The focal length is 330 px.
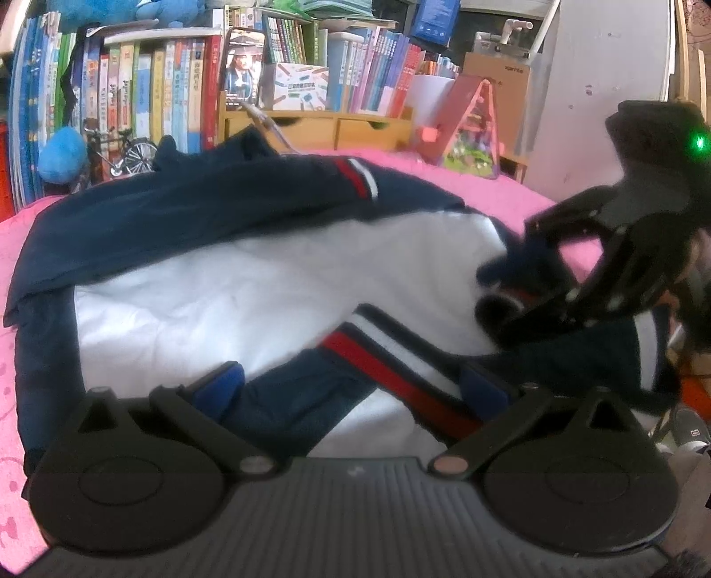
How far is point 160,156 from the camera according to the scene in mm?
345

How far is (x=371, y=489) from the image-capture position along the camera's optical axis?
0.160 feet

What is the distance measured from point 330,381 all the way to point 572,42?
901 millimetres

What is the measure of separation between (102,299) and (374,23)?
0.770 metres

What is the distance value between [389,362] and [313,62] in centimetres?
65.3

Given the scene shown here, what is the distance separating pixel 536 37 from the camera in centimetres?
56.0

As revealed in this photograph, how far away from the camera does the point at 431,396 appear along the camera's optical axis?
134 millimetres

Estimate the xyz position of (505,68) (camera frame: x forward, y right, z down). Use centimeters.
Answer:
(63.6, 37.3, -54.9)

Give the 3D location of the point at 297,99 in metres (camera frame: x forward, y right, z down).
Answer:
(0.531, -0.107, -0.345)

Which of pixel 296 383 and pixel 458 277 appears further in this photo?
pixel 458 277

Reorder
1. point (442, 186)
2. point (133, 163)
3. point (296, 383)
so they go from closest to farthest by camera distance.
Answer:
1. point (296, 383)
2. point (133, 163)
3. point (442, 186)

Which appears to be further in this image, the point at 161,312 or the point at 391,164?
the point at 391,164

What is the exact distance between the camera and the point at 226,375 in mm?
117

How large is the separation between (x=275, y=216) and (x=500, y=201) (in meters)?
0.419

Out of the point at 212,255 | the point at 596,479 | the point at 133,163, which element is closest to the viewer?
the point at 596,479

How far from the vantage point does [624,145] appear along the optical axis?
16.0 cm

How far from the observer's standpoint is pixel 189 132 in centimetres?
45.6

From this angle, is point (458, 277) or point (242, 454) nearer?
point (242, 454)

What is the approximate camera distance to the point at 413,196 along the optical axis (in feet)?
1.282

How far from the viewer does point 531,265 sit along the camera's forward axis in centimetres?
20.4

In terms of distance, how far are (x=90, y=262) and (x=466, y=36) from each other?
976 mm

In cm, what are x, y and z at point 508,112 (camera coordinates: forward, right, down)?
(67.6, 37.7, -43.5)

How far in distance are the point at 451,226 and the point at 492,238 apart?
46mm
